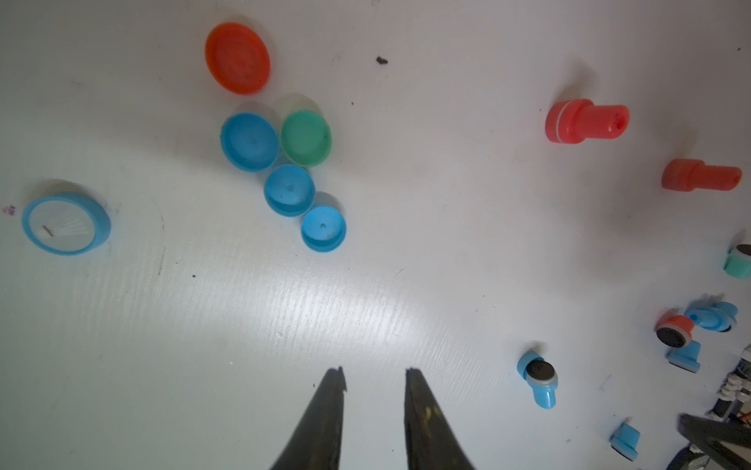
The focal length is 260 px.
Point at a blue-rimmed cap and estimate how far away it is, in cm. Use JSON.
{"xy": [66, 224], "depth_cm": 11.6}
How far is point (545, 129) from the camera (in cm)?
18.4
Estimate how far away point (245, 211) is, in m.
0.142
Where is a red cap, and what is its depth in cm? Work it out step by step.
Position in the image: (238, 61)
Edges: (210, 72), (264, 45)
Apparent size = √((264 - 210)² + (72 - 45)²) = 60 px
Physical size ≈ 2.6 cm
Depth = focal length × physical size / apparent size = 260 × 2.6 / 60 = 11.3 cm
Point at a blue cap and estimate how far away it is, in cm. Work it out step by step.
Position in the image: (248, 138)
Edges: (222, 149), (277, 135)
Apparent size = √((277 - 222)² + (149 - 135)²) = 57 px
Physical size ≈ 2.6 cm
Depth = focal length × physical size / apparent size = 260 × 2.6 / 57 = 11.9 cm
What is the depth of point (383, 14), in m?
0.135
